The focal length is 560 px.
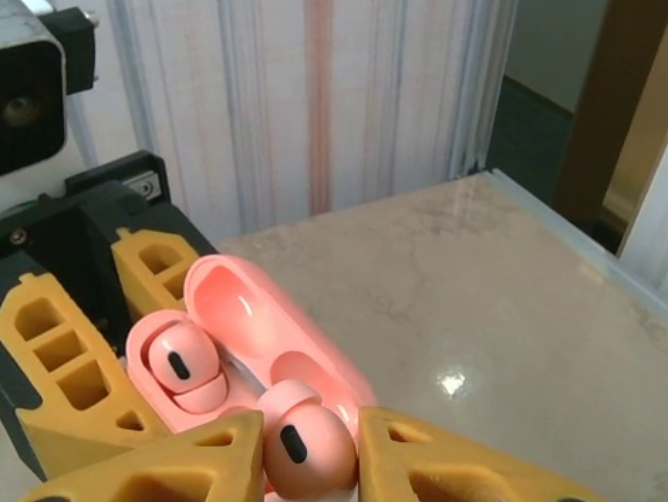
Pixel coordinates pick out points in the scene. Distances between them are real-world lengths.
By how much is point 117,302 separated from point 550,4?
3008 mm

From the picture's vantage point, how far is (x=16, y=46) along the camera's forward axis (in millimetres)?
122

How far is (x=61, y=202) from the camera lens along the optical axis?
17.4 cm

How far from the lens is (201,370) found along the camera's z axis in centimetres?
13.0

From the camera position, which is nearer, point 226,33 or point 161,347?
point 161,347

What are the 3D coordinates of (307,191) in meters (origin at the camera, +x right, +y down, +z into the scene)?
(-0.039, -0.087, 0.810)

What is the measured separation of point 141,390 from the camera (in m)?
0.133

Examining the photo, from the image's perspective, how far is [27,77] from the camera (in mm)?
131

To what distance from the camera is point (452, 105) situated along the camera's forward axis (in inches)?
32.62

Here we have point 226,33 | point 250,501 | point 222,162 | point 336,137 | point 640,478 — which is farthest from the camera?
point 336,137

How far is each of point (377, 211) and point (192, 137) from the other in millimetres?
263

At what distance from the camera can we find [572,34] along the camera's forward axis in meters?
2.634

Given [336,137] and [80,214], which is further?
[336,137]

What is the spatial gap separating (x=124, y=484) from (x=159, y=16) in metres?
0.614

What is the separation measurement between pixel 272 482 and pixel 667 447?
0.521 metres

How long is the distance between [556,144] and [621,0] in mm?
1110

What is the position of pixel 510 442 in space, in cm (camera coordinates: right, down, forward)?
(15.3, 16.6, 49.7)

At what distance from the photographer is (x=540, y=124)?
280.9 centimetres

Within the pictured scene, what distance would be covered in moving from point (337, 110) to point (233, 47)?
17.1 cm

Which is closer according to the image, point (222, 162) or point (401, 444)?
point (401, 444)

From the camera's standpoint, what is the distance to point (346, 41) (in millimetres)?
700

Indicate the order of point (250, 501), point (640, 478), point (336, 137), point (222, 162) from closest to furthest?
1. point (250, 501)
2. point (640, 478)
3. point (222, 162)
4. point (336, 137)

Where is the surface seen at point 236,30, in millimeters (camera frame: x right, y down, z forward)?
(-112, -254, 633)
